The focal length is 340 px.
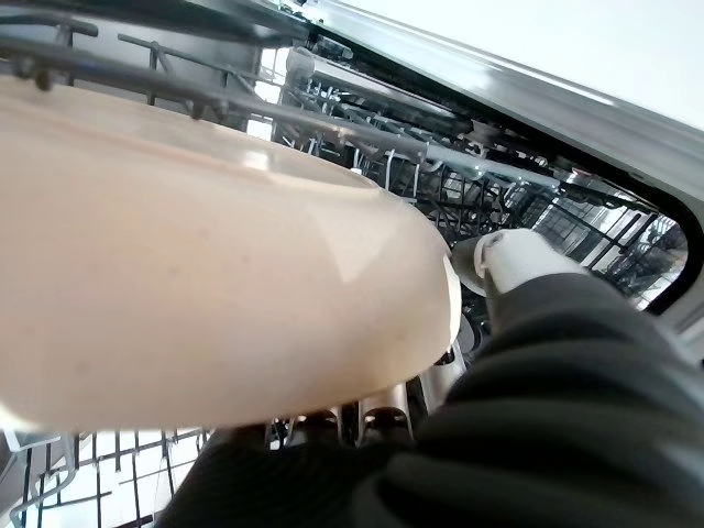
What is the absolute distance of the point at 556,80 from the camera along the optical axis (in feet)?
0.579

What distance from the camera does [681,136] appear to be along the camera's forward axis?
0.143m

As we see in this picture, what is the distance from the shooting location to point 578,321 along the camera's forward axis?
5.6cm

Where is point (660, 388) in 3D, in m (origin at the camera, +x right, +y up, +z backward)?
(0.043, -0.016, -0.046)

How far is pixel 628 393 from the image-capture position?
0.152 feet

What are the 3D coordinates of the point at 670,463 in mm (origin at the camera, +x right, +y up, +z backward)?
(39, -23, -39)

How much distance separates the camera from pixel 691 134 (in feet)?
0.457

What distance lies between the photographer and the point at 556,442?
4.3cm

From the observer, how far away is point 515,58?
18.9cm

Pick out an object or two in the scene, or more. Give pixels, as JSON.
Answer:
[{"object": "dishwasher rack", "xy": [363, 143]}, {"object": "cream plate", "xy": [209, 309]}]

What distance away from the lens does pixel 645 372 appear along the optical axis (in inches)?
1.86
